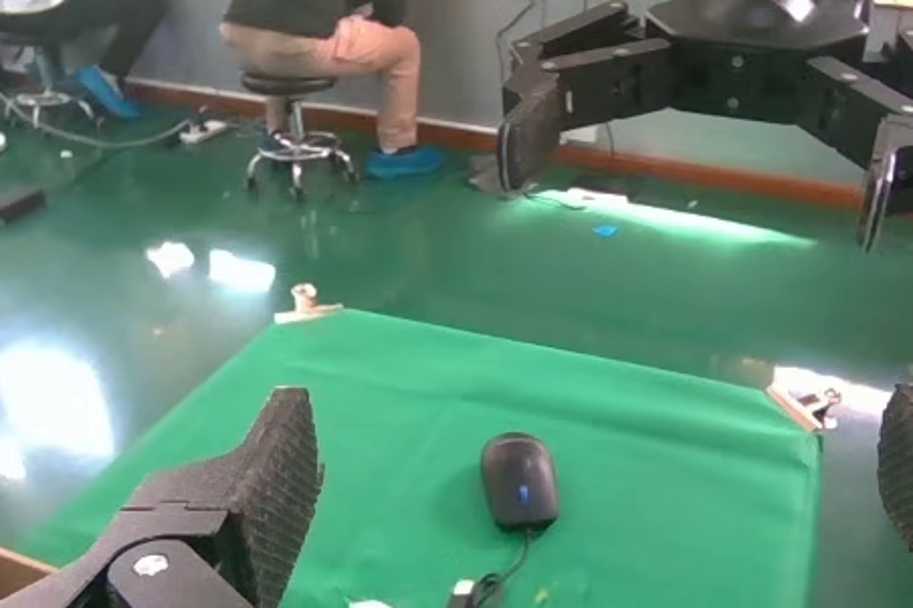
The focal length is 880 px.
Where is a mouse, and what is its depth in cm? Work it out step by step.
Pixel: (516, 479)
Edge pixels: (483, 488), (556, 476)
Size in pixels = sqrt((556 - 483)^2 + (488 - 476)^2) = 74 px
Actual size ≈ 6.5 cm
Depth = focal length * actual size / size in pixels = 880 * 6.5 / 74 = 77.3 cm
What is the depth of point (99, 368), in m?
2.73
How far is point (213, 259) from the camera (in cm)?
337.1
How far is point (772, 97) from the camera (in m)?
0.34
